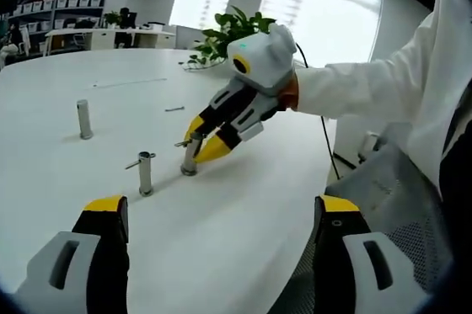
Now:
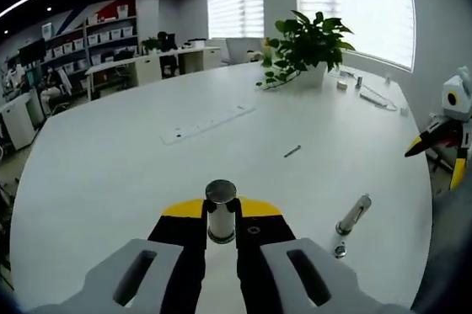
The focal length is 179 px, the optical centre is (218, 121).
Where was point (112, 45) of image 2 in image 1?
[77, 12]
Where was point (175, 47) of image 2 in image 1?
[134, 26]
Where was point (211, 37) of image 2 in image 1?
[171, 23]
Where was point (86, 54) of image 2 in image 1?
[51, 16]
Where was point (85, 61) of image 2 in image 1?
[49, 23]
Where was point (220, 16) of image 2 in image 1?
[185, 5]
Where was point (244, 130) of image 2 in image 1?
[145, 90]
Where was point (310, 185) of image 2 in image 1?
[175, 132]
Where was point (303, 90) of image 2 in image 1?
[222, 76]
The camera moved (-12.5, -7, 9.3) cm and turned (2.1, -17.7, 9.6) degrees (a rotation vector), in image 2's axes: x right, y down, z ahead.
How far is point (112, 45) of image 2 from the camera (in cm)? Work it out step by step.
In image 1: (77, 12)
Lens distortion: too large to triangulate
Estimated depth ≈ 386.9 cm
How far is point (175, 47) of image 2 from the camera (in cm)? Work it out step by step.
In image 1: (134, 26)
Lens distortion: too large to triangulate
Estimated depth ≈ 337.5 cm
